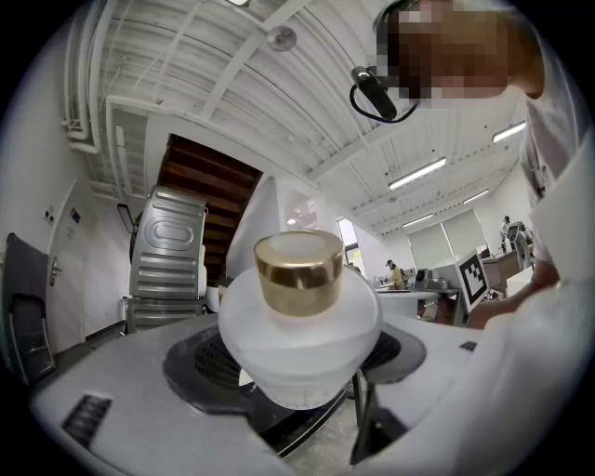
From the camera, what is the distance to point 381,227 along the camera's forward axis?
485.9cm

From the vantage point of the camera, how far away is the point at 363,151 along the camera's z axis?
65.44 inches

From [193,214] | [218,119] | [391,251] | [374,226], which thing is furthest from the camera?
[391,251]

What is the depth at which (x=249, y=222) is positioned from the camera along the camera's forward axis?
214.6cm

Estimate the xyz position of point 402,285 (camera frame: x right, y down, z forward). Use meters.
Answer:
(3.075, 1.431, 3.474)

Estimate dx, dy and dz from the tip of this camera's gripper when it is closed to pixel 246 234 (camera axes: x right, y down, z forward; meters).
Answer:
(-0.820, -0.100, 2.033)

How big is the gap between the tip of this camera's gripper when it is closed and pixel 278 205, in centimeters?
168.4

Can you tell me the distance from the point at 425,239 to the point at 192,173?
25.100 ft

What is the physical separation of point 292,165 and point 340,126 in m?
0.838

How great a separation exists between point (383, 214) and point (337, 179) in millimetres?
2641

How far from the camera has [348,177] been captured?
7.864 feet

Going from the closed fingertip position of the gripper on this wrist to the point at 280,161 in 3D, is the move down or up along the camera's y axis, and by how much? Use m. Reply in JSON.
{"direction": "up", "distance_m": 1.060}

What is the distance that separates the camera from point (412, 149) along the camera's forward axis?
175.8 cm

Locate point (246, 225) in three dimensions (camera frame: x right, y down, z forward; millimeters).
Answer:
(-833, -199, 2196)

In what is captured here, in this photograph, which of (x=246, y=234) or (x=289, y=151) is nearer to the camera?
(x=289, y=151)

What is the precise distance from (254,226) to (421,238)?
21.959 ft

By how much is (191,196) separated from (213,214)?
106.1 centimetres

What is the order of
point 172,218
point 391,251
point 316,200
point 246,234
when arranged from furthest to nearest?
point 391,251 → point 316,200 → point 246,234 → point 172,218

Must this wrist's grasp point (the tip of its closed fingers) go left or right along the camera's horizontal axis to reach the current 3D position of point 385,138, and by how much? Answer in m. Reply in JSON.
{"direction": "right", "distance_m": 1.155}

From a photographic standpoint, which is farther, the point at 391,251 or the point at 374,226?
the point at 391,251

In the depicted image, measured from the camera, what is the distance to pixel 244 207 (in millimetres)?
2069

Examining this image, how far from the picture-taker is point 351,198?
10.196 ft

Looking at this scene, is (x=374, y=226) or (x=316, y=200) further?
(x=374, y=226)

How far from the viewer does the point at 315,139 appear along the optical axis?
164.4 cm

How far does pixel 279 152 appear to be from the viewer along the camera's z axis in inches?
67.97

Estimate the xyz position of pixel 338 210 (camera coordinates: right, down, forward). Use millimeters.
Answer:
(893, -595, 2974)

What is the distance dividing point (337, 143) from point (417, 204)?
3.905 meters
